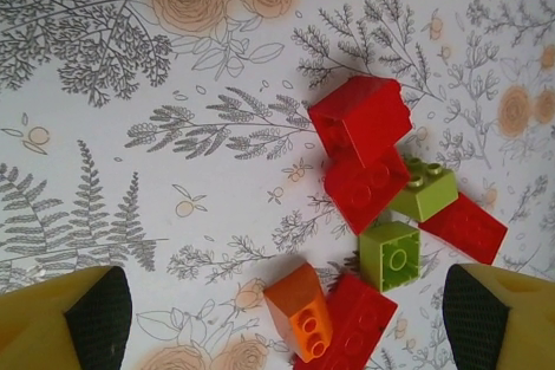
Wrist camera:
The depth at the light green lego near (387, 246) is 27 cm.
The real-world width of the light green lego near (387, 246) is close to 4 cm.
Of the red lego near (461, 224) and the orange brick, the one in front from the camera's view is the orange brick.
